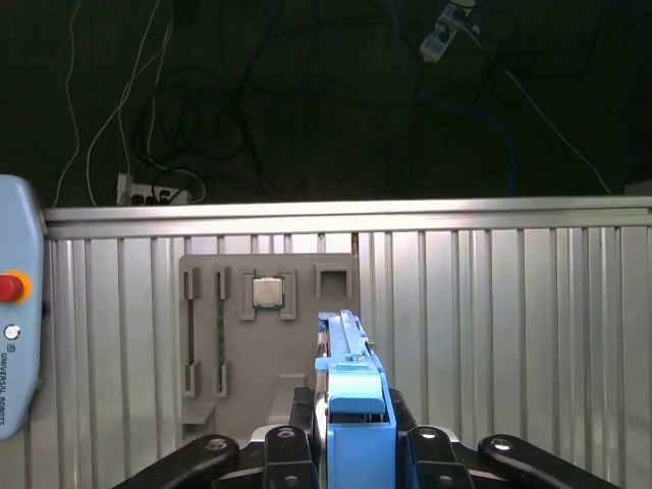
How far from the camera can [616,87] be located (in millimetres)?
1323

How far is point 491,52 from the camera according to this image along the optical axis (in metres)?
1.31

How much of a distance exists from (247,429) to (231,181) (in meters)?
0.96

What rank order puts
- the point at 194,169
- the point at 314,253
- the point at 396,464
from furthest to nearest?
1. the point at 194,169
2. the point at 314,253
3. the point at 396,464

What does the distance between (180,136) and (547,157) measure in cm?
120.9

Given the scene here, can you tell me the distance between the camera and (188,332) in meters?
0.46

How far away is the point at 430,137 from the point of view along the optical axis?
1314mm

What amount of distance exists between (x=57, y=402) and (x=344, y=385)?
50.0cm

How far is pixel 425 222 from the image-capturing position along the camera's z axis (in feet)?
1.58

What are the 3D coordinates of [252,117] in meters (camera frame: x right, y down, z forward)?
(-0.240, -0.429, 1.306)

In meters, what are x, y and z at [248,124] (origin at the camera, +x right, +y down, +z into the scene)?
(-0.254, -0.406, 1.306)

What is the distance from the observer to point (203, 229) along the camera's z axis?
47.8 centimetres

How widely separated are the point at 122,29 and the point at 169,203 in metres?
0.61

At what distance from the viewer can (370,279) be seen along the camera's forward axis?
48.1 centimetres

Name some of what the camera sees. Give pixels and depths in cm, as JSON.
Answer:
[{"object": "disk", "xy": [346, 351], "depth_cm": 16.5}, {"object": "dark floor", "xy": [256, 102], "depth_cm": 130.6}, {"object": "ribbed metal table", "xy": [509, 307], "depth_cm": 48.3}, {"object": "grey fixture plate", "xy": [205, 317], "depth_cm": 46.9}, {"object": "teach pendant", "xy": [15, 317], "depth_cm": 44.1}, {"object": "processor chip", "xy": [270, 291], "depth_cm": 45.9}]

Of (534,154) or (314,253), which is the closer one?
(314,253)

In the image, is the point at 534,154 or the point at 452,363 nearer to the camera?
the point at 452,363

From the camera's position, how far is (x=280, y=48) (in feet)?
4.27
